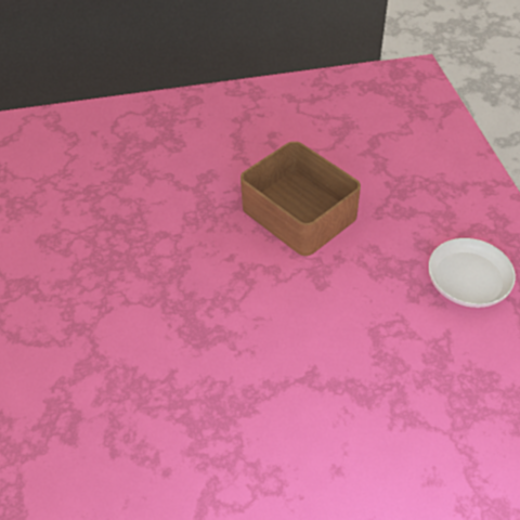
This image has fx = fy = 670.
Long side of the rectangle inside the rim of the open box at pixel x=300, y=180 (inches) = 4.3 in
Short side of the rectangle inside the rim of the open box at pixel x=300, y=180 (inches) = 3.6 in
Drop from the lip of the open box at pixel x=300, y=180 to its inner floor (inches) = 1.9 in
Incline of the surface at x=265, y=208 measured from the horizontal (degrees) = 90°
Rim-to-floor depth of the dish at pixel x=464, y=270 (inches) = 0.5 in
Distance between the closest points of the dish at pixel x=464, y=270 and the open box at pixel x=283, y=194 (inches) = 4.1 in
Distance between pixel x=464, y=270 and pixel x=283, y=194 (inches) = 9.3 in
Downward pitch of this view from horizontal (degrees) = 51°
